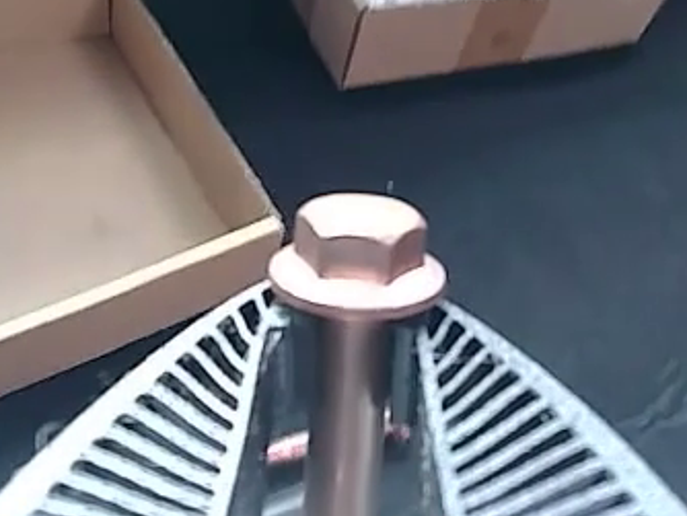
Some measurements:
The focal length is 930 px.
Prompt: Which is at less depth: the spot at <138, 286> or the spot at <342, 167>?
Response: the spot at <138, 286>

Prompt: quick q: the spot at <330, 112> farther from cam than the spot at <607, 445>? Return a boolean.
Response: true

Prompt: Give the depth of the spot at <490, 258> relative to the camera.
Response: 375 millimetres

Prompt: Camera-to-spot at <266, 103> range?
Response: 395 millimetres

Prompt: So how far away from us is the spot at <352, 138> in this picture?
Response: 395 millimetres

